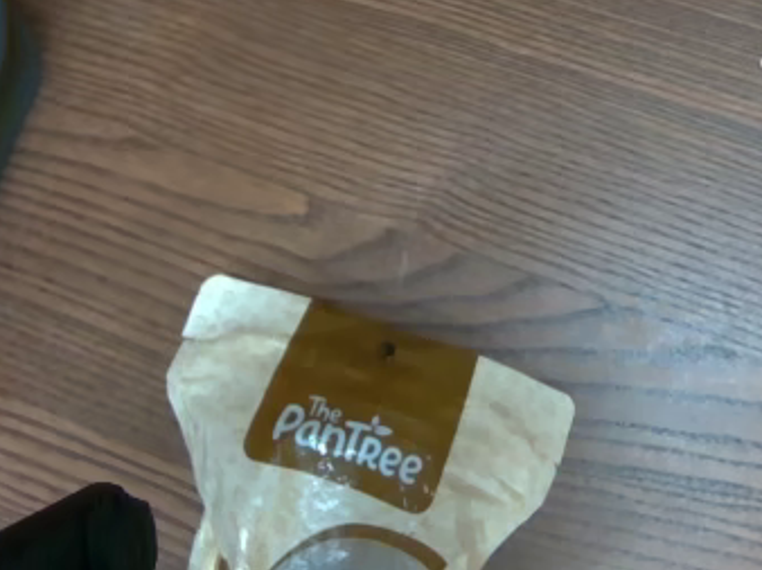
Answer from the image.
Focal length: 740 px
Right now, the packet at [377, 440] is 164 mm from the gripper tips.
